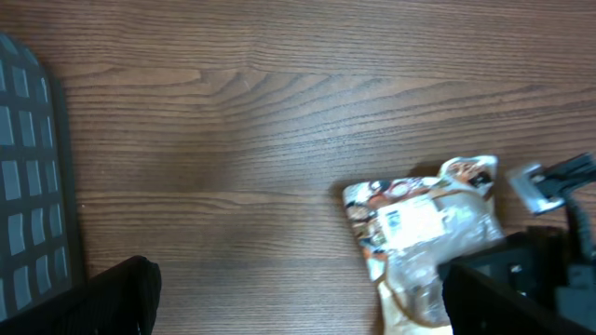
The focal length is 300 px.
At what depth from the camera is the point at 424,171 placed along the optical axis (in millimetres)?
327

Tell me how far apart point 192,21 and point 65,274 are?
0.833ft

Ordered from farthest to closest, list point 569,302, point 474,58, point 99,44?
point 474,58, point 99,44, point 569,302

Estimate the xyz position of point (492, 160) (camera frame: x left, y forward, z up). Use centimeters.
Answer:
(-18.9, 29.5, 0.8)

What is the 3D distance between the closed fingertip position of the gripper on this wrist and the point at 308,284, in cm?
24.1

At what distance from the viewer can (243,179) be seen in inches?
12.13

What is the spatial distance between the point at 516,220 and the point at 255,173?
0.298 metres

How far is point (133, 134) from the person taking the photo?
0.295 m

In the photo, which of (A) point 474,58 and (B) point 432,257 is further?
(A) point 474,58

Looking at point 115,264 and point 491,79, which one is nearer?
point 115,264

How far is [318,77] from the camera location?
0.312 meters

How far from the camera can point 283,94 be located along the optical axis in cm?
30.9

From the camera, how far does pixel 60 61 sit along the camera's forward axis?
0.286 m

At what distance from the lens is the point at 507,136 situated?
0.335m

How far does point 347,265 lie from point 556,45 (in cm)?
34.0

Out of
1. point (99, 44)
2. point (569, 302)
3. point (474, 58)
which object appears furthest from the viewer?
point (474, 58)

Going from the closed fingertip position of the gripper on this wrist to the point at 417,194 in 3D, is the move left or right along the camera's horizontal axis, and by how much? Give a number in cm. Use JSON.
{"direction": "right", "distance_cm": 10.7}

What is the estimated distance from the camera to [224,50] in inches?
11.86

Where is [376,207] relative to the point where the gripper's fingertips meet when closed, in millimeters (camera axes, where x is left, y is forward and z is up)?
(-71, 180, -1)

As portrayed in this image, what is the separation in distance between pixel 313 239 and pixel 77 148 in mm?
250

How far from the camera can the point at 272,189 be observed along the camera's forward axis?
0.311 metres

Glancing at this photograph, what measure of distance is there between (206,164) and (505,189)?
1.076ft

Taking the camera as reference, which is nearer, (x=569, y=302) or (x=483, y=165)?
(x=569, y=302)

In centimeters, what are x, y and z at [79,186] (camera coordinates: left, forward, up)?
(21.5, 29.3, -1.7)

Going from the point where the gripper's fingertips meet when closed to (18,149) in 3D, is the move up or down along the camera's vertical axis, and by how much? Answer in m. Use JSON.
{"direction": "up", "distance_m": 0.047}

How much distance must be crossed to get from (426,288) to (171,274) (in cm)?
24.6

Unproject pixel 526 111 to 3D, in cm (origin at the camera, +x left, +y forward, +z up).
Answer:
(-25.5, 33.7, 6.5)
